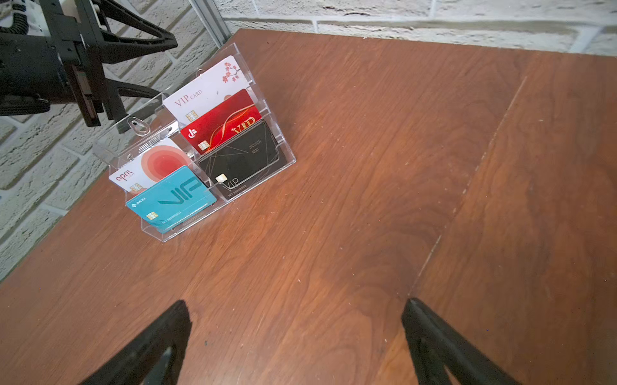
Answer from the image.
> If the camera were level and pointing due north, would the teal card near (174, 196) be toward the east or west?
West
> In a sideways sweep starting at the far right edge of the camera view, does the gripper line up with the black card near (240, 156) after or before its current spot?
After
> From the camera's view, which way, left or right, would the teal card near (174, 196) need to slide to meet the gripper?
Right
